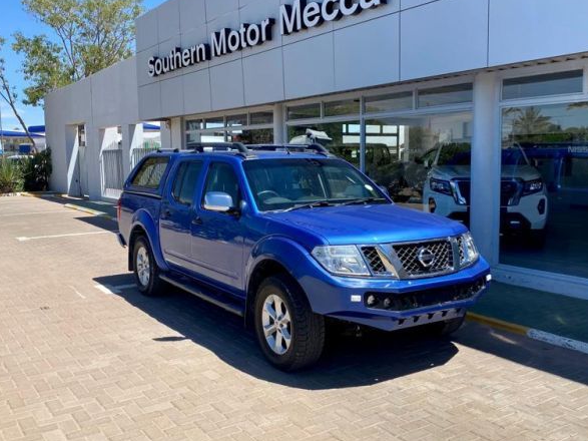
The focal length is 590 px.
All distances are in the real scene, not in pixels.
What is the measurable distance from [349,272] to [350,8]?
652cm

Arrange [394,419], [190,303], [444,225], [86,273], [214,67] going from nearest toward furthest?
[394,419], [444,225], [190,303], [86,273], [214,67]

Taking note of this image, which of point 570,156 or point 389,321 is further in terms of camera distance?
point 570,156

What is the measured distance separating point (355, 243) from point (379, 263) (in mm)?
246

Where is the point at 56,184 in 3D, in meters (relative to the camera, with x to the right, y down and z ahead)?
(-11.74, -1.76, 29.66)

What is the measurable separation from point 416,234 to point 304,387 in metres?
1.54

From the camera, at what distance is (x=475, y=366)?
521 centimetres

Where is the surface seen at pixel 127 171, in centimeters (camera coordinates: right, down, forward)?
(-583, -170, 2095)

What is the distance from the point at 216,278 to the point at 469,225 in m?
4.31

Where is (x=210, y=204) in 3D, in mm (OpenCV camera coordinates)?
(-781, -146, 5593)

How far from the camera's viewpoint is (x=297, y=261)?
473 cm

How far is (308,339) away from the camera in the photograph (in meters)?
4.73

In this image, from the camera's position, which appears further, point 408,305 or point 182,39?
point 182,39

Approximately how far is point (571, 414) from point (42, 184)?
3097 centimetres

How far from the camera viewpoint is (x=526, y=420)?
4129 mm

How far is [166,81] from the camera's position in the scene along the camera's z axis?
16986 millimetres

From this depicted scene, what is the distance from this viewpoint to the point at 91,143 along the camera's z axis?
23820 millimetres

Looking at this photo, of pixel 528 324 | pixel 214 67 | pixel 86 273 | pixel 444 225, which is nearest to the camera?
pixel 444 225

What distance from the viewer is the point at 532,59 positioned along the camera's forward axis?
278 inches

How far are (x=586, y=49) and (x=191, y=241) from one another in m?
4.87

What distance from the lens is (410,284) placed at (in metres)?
4.58

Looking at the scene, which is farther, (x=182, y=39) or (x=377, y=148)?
(x=182, y=39)

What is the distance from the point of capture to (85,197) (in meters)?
26.2
